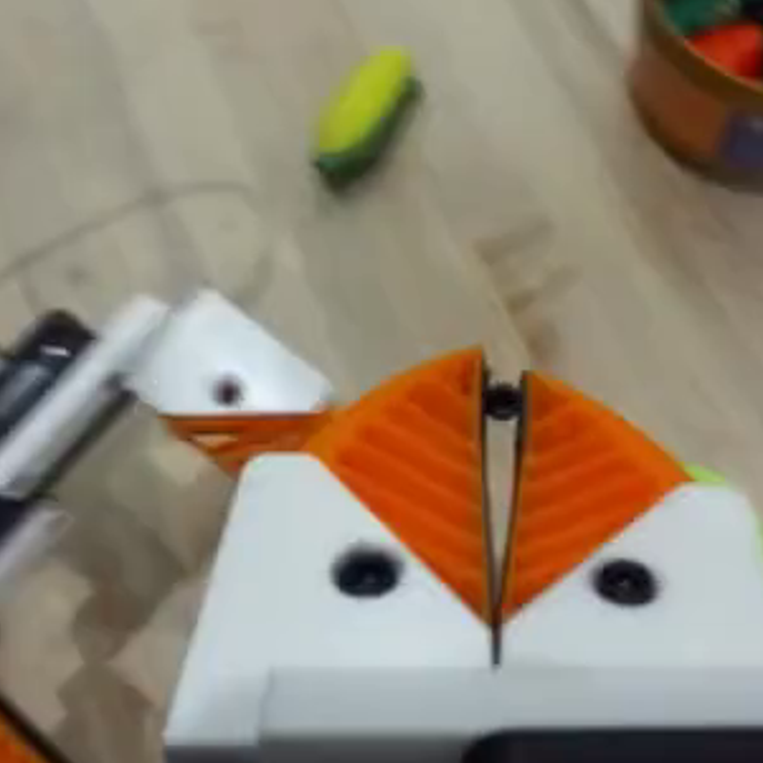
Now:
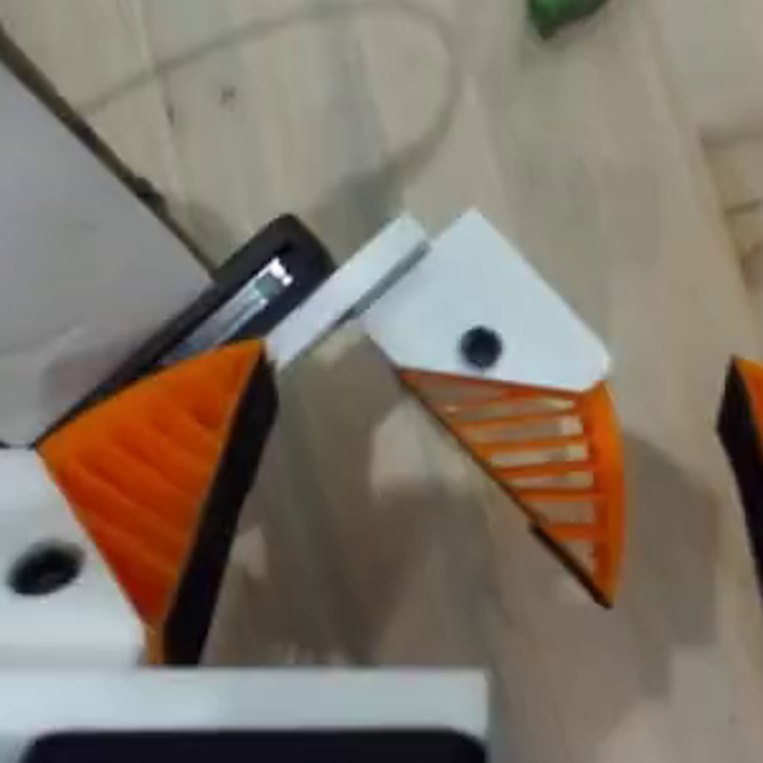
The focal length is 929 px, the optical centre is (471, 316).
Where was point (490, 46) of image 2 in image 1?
[294, 207]
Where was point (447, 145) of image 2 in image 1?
[267, 291]
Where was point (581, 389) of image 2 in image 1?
[302, 410]
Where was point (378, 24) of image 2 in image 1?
[200, 204]
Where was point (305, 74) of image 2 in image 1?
[142, 253]
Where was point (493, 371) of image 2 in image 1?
[232, 409]
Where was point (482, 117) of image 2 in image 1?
[294, 264]
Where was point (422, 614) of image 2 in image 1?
hidden
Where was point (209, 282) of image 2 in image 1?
out of view
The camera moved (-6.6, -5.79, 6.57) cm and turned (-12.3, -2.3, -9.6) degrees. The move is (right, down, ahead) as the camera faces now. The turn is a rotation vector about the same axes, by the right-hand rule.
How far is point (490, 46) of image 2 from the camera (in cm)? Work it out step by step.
In image 1: (294, 207)
Lens distortion: small
Without the rotation = (294, 207) rotated by (12.3, 2.3, 9.6) degrees = (363, -28)
Shift in x = 363 - 490 = -127 px
Pixels from centre = 363 - 471 = -108 px
Depth = (focal length * move right - pixels from centre * move ahead) / shift = (929 * (-6.6) - (-108) * 6.57) / (-127) = (-6131.4 - (-709.56)) / (-127) = -5421.84 / (-127) = 42.7 cm
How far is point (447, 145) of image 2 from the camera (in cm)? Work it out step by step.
In image 1: (267, 291)
Lens distortion: small
Without the rotation = (267, 291) rotated by (12.3, 2.3, 9.6) degrees = (324, 57)
Shift in x = 324 - 447 = -123 px
Pixels from centre = 324 - 471 = -147 px
Depth = (focal length * move right - pixels from centre * move ahead) / shift = (929 * (-6.6) - (-147) * 6.57) / (-123) = (-6131.4 - (-965.79)) / (-123) = -5165.61 / (-123) = 42.0 cm
